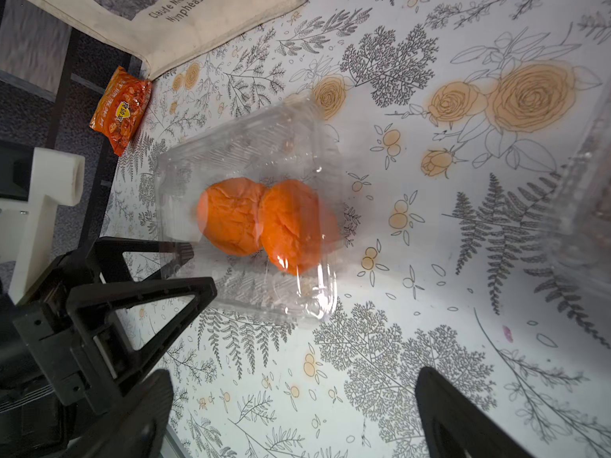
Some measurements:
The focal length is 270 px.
Say which is more distant from the camera: pixel <412, 17> or pixel <512, 75>. Tell me briefly. Answer: The more distant is pixel <412, 17>.
Compute the norm of the vector from pixel <512, 75> to pixel <94, 86>. Give it in inches. Tell me briefly. Answer: ~26.2 inches
how far pixel <412, 17> from pixel <563, 50>
Give it in inches. Tell me briefly. Answer: About 4.0 inches, straight-line.
